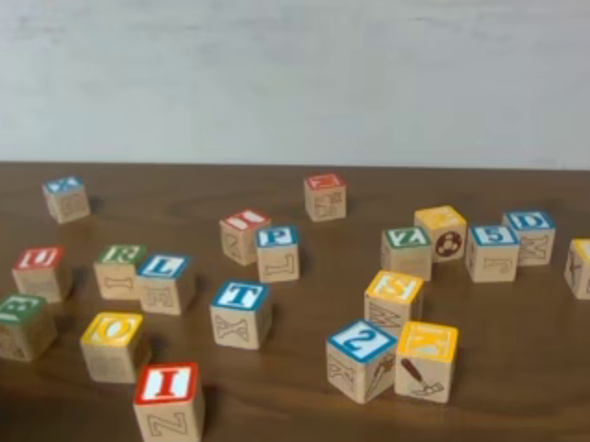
Query: To drag the wooden cube at <167, 404> away from the J-marked block at <426, 350>, should I pull it rightward in the picture?
1. yes 2. no
Result: 2.
Query: After turning the printed photo 360 degrees, which side of the wooden cube at <167, 404> is the J-marked block at <426, 350> on, right or left?
1. right 2. left
Result: 1.
